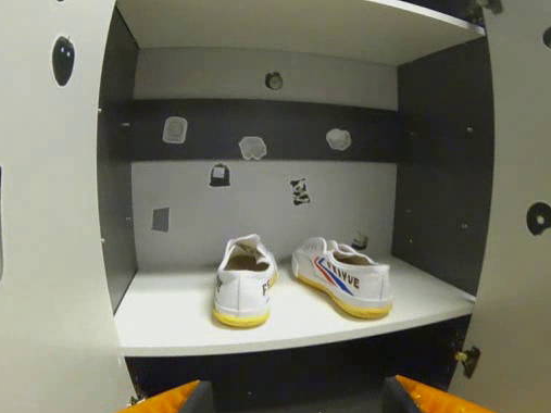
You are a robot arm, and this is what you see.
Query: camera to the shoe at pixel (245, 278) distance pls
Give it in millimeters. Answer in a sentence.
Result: The depth of the shoe at pixel (245, 278) is 371 millimeters.
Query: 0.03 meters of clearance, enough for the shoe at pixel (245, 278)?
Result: no
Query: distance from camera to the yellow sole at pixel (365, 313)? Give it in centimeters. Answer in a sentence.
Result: The yellow sole at pixel (365, 313) sits 38.5 centimeters from the camera.
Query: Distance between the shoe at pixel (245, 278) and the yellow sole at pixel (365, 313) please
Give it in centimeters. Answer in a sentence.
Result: The actual distance between the shoe at pixel (245, 278) and the yellow sole at pixel (365, 313) is close to 14.7 centimeters.
